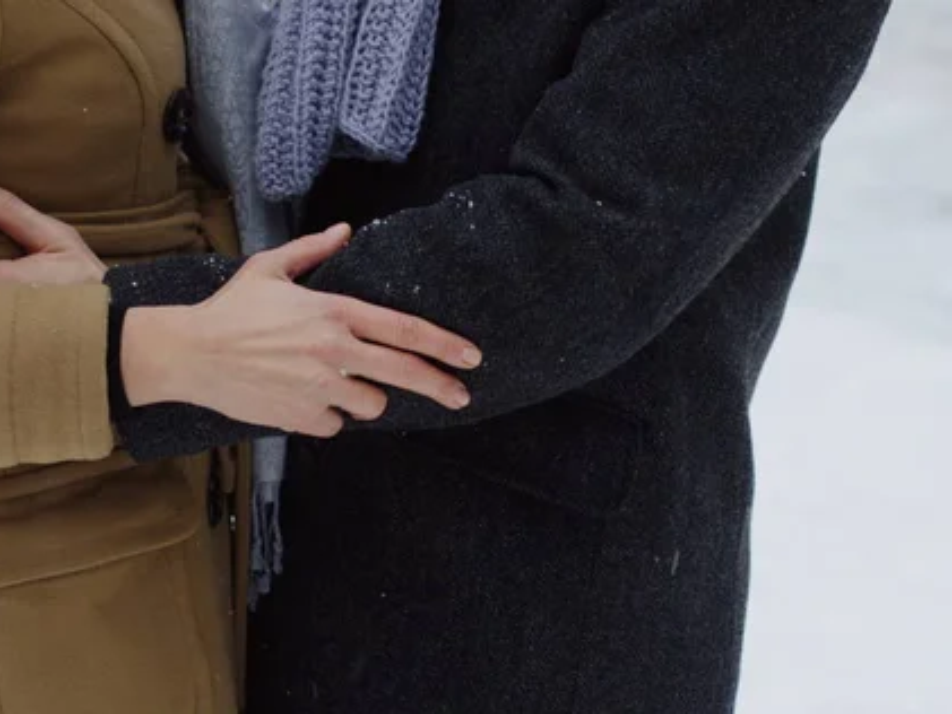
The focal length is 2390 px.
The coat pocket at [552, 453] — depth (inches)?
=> ~55.0 in.
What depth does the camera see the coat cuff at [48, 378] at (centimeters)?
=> ~128.6 cm.
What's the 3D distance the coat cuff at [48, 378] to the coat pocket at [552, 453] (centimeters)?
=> ~30.9 cm.
